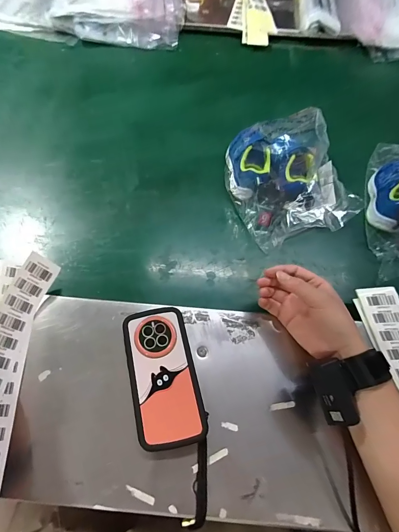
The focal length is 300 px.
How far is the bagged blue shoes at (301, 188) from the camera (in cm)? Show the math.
Opposite edges: (283, 117), (335, 231)
Actual size across the line of sight ≈ 21.4 cm
Apparent size = √((335 - 283)² + (231 - 117)²) = 125 px
Distance = focal length × actual size / apparent size = 300 × 21.4 / 125 = 51.4 cm
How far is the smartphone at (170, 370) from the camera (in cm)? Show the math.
Opposite edges: (152, 309), (175, 448)
Actual size across the line of sight ≈ 17.9 cm
Apparent size = √((175 - 152)² + (448 - 309)²) = 141 px
Distance = focal length × actual size / apparent size = 300 × 17.9 / 141 = 38.1 cm
